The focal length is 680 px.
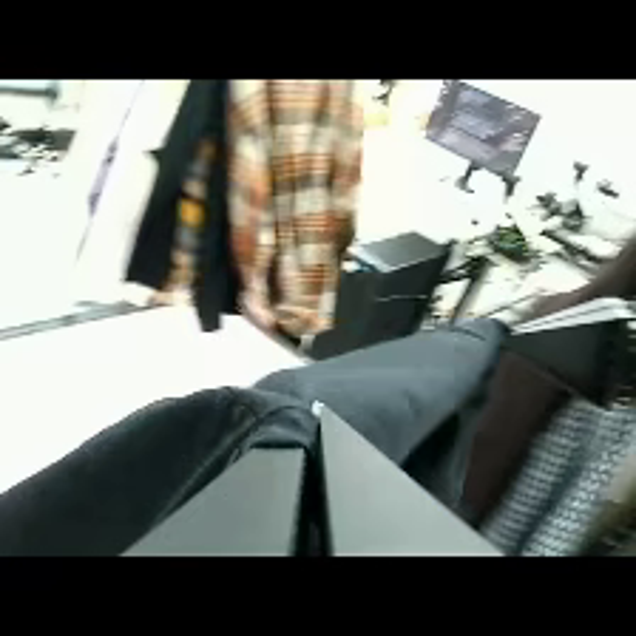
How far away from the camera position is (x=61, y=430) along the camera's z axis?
3.211ft

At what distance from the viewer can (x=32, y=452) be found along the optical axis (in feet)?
3.04

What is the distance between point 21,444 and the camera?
3.059ft

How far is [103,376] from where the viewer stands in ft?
3.65

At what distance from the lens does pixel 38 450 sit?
93.3 cm

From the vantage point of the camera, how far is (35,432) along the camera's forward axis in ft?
3.14
